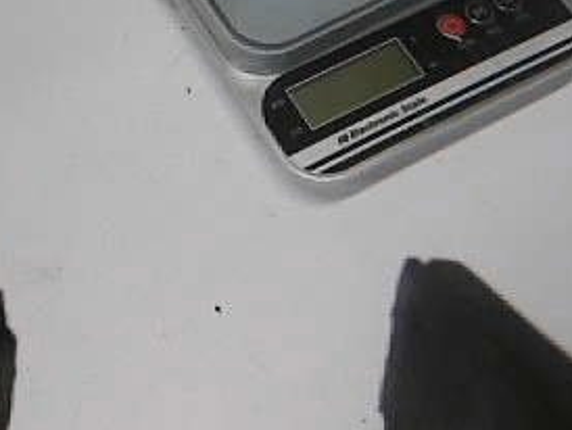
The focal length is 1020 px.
> From the camera, how far is the spot at <203, 65>?
approx. 43.2cm
> Find the real distance, not the image one, between the spot at <203, 65> and the spot at <324, 51>.
approx. 5.5cm
> Give me the range from the camera to the spot at <324, 51>.
approx. 41.2cm
> How far does the camera sit from the spot at <451, 249>?
approx. 40.6cm
